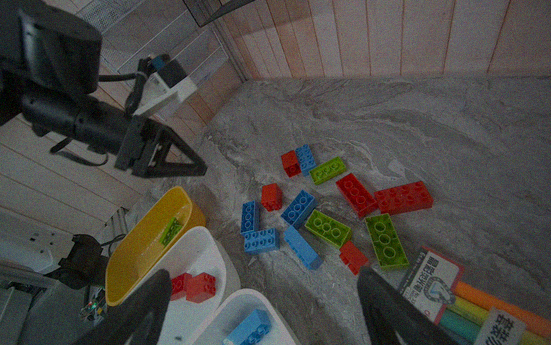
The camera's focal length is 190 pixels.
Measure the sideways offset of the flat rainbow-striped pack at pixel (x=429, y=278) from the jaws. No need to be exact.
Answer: 0.19 m right
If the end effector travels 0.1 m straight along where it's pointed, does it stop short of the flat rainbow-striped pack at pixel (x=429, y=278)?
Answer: no
